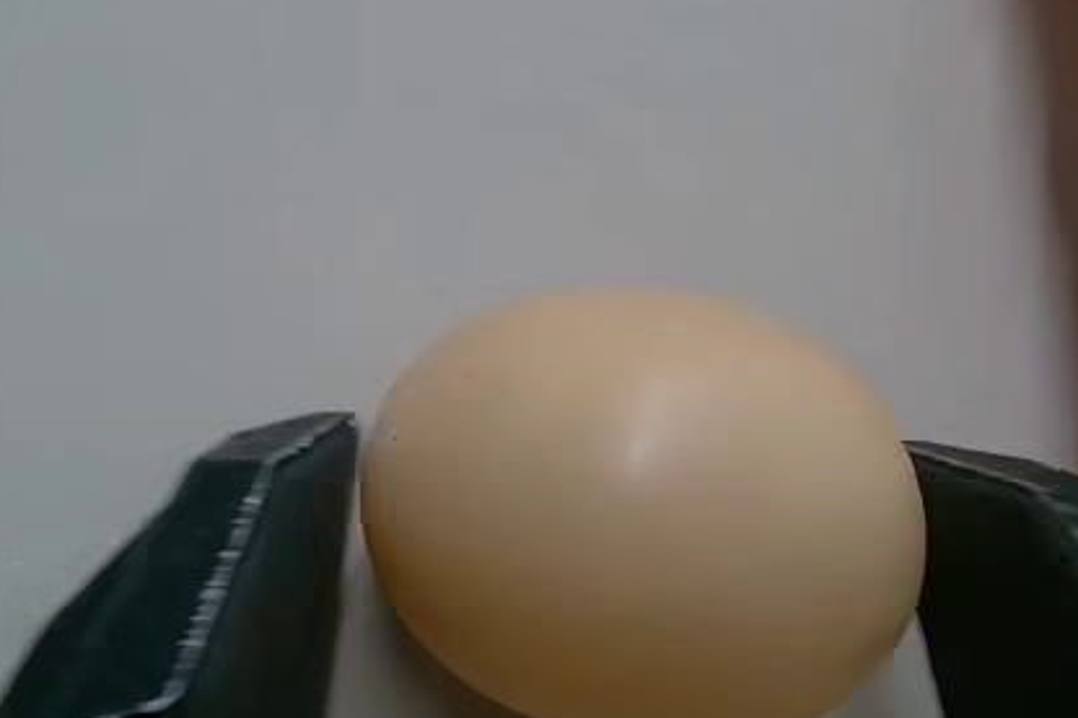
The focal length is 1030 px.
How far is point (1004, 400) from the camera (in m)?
0.119
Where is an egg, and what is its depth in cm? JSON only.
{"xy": [646, 517], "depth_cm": 7.6}
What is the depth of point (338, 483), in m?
0.095
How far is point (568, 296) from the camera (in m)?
0.091
